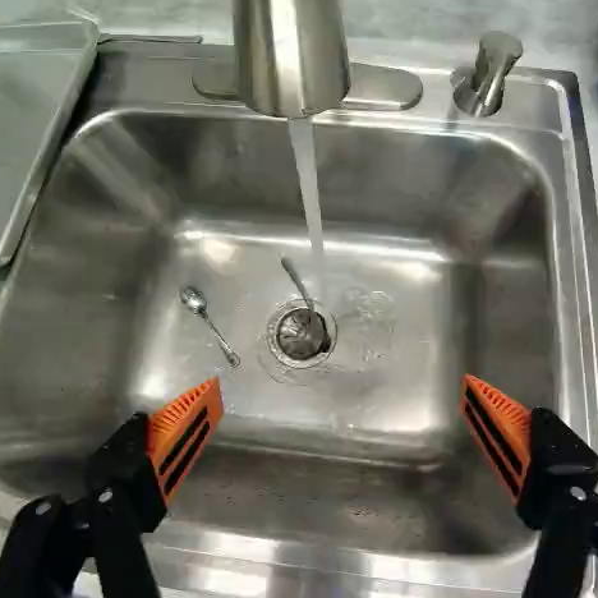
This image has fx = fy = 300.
width of the drain at pixel (299, 334) in scene - 11 centimetres
estimated 3D distance, the drain at pixel (299, 334) to the steel basin at pixel (124, 230) - 29 centimetres
camera range to the steel basin at pixel (124, 230) - 42 centimetres
the spoon at pixel (192, 295) / the shallow metal tray at pixel (1, 104) distance - 32 centimetres
